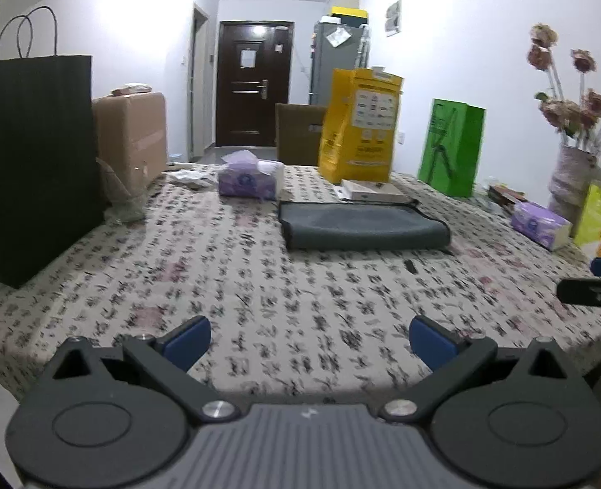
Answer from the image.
**Question:** camera to the surface at <194, 278> distance pls
Answer in centimeters. Round it.
**Answer:** 39 centimetres.

**Question:** Quick one: depth of the surface at <144, 139> in centimeters? Round it.
**Answer:** 61 centimetres.

**Question:** Where along the depth axis is the surface at <421, 115>, counting from the camera in centimeters? Round it.
**Answer:** 179 centimetres.

**Question:** What distance is the surface at <96, 37> from the camera at in centimeters? Round it.
**Answer:** 208 centimetres.

**Question:** What's the camera's distance to the surface at <265, 209> in centimeters? Round it.
**Answer:** 62 centimetres.

**Question:** Do you think the surface at <438, 389> or the surface at <323, 322> is closer to the camera?
**Answer:** The surface at <438, 389>.

